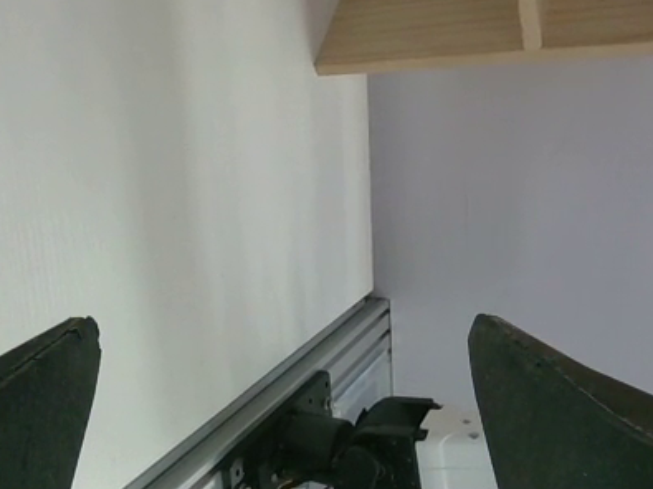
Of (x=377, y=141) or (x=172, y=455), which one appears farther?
(x=377, y=141)

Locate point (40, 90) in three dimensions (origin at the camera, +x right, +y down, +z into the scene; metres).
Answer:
(-0.158, -0.086, 0.346)

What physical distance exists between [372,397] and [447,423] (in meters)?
0.32

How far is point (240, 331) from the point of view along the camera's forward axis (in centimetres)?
55.6

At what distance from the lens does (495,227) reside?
806 millimetres

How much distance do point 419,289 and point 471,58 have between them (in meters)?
0.38

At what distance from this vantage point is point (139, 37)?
0.41 meters

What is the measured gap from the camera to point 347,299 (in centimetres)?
77.0

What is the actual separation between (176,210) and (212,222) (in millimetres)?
48

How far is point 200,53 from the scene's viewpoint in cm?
47.8

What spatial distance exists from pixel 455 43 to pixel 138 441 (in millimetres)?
426

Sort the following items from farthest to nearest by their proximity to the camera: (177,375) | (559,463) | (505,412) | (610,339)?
(610,339)
(177,375)
(505,412)
(559,463)

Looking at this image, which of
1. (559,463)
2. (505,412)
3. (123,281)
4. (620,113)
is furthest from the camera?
(620,113)

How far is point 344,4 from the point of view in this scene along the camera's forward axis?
68.1cm

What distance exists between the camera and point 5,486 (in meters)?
0.10

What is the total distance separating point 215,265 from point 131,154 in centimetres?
13.1

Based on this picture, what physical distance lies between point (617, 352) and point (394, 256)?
0.954 ft

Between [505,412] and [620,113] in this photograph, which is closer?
[505,412]

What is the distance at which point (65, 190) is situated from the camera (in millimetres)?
367

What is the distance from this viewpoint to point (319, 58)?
0.65m

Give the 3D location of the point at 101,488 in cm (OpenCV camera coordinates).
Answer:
(-14.7, 16.0, 41.0)

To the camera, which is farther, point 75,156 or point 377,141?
point 377,141

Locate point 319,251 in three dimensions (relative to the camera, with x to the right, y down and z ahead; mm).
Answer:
(-8, 8, 692)
